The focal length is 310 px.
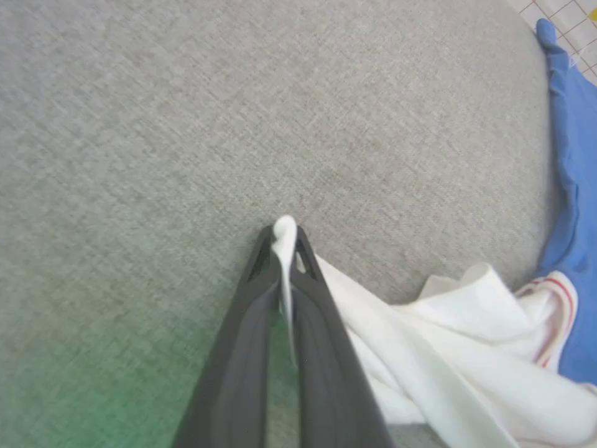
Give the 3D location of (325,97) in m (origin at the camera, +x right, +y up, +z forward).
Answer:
(0.011, 0.051, 0.120)

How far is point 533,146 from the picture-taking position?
0.176m

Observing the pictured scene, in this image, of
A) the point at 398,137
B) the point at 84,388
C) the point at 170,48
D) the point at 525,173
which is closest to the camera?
the point at 84,388

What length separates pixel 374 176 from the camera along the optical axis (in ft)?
0.394

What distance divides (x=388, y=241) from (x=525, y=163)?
4.23 inches

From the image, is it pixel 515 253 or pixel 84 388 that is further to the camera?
pixel 515 253

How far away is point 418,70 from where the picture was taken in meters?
0.149

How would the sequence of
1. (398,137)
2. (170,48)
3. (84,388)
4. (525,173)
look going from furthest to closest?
(525,173), (398,137), (170,48), (84,388)

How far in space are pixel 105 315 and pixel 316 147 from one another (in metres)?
0.086

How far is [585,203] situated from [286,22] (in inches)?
6.97

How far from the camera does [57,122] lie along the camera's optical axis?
8.0 centimetres

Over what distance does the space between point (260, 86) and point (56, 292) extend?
9.2 centimetres

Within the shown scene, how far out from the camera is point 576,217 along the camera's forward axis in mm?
156

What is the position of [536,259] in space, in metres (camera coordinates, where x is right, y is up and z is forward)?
(0.110, -0.017, 0.148)

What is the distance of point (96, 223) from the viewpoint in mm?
79

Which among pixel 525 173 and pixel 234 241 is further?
pixel 525 173

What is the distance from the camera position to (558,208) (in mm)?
168

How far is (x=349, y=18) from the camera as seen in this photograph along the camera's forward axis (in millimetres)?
139

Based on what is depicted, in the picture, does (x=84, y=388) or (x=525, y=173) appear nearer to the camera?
(x=84, y=388)

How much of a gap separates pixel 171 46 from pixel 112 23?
0.020 metres

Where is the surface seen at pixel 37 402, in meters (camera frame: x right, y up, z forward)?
(-0.065, -0.045, 0.069)

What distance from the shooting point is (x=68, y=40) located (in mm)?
85

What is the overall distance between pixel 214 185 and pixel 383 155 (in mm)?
70
